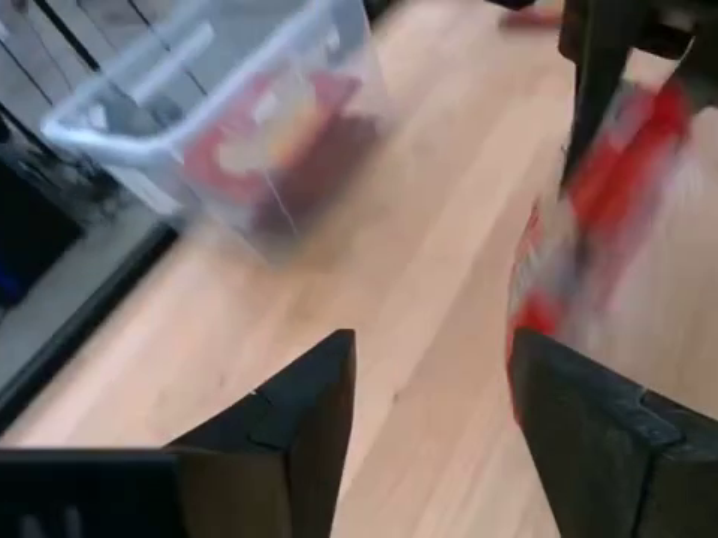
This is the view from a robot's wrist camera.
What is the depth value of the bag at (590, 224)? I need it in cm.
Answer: 18.1 cm
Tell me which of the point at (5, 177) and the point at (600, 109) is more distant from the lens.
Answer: the point at (5, 177)
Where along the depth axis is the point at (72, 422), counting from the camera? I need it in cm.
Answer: 40.3 cm
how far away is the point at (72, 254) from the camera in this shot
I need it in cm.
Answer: 221.7 cm
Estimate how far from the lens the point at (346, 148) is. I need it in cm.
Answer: 45.7 cm
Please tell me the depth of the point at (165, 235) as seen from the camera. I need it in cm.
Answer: 50.8 cm
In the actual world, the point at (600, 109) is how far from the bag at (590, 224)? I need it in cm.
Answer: 4.4 cm
